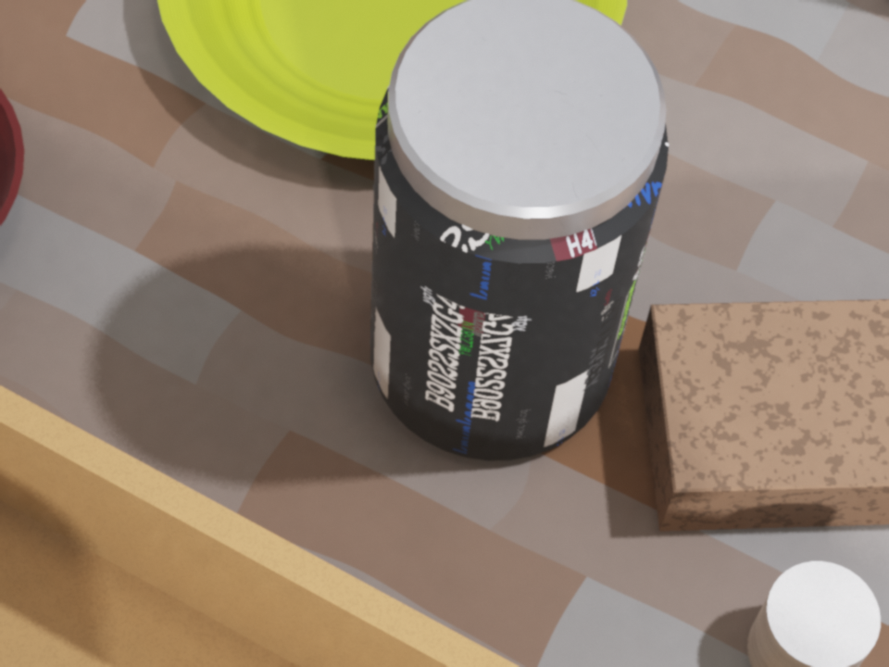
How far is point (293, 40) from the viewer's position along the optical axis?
28.45 inches

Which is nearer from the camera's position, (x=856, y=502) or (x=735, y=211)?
(x=856, y=502)

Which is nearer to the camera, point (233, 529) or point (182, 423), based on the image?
point (233, 529)

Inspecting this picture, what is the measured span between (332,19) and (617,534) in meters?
0.23

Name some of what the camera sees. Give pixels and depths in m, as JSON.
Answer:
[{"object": "cylinder", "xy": [815, 620], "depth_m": 0.586}]

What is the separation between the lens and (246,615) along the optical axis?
0.59 metres

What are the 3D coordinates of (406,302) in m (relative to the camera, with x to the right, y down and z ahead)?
(-0.011, -0.009, 0.574)

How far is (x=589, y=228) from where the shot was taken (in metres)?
0.53

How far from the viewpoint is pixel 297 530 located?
62.9cm

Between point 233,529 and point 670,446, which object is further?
point 670,446

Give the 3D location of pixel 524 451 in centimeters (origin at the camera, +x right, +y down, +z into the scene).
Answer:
(2.7, 4.0, 63.4)

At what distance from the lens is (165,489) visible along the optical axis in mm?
552

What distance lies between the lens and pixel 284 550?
54.4cm

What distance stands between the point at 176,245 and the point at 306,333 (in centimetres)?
5.9

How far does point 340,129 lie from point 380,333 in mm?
106

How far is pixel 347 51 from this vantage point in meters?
0.72

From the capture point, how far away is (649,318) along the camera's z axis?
643 mm

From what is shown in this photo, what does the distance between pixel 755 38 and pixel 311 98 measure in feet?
0.58
